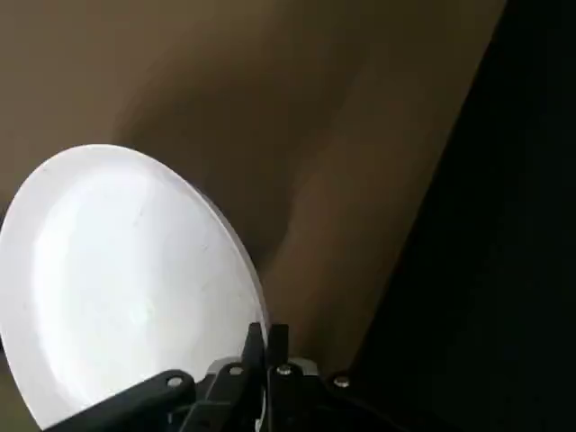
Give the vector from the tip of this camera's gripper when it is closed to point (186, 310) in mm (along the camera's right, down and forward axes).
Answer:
(-43, -8, 19)

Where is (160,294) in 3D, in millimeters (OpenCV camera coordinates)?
(-67, 40, 180)

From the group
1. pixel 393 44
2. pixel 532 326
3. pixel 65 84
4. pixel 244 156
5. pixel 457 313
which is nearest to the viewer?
pixel 65 84

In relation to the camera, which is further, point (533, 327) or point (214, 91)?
point (533, 327)

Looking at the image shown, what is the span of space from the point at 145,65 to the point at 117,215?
15.4 centimetres

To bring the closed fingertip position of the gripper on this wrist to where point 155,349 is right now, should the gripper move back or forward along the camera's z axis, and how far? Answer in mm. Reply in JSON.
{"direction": "forward", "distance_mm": 30}

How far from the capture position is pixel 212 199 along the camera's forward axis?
1.203 ft

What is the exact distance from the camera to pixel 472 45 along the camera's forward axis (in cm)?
46.8

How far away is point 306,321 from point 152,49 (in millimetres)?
448

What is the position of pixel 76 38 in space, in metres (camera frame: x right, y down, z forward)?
(-0.149, -0.126, 0.243)

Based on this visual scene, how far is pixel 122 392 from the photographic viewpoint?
3.86 inches

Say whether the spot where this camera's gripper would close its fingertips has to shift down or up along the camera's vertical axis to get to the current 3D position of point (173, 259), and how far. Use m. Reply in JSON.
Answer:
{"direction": "up", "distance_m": 0.034}

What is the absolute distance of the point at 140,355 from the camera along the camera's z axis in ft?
0.620

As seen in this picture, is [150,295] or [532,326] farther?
[532,326]

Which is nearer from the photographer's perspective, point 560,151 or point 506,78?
point 560,151

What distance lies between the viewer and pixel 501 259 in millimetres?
490

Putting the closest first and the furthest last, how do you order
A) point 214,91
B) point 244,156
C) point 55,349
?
point 55,349 < point 214,91 < point 244,156

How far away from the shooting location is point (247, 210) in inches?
15.61

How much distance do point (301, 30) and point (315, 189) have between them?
0.182 metres

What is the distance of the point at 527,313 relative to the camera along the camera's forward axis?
471 millimetres

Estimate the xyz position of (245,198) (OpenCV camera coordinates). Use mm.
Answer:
(-49, -21, 387)

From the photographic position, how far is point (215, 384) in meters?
0.102

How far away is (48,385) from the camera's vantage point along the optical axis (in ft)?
0.649

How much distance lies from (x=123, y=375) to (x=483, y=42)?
0.565 metres

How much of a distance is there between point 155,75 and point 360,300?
1.643ft

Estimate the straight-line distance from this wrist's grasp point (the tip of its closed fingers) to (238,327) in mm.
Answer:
17

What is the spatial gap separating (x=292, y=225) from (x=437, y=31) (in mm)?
298
